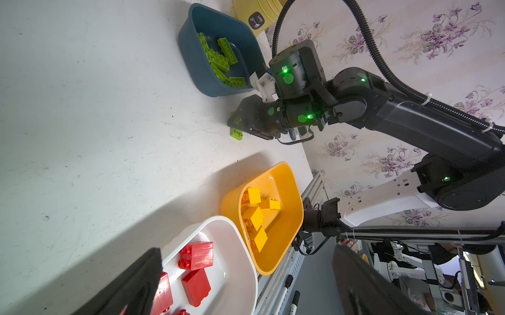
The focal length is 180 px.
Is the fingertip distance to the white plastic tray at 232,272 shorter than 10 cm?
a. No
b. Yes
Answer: a
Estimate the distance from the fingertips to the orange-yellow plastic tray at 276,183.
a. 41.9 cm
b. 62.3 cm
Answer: a
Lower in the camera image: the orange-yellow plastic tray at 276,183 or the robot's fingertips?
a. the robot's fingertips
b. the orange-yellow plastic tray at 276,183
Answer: a
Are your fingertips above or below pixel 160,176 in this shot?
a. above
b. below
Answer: b
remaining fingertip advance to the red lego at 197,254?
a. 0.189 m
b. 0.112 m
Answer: b
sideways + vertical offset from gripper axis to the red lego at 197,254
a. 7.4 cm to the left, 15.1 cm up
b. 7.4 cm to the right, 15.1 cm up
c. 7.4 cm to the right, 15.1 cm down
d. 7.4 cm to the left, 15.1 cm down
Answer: d
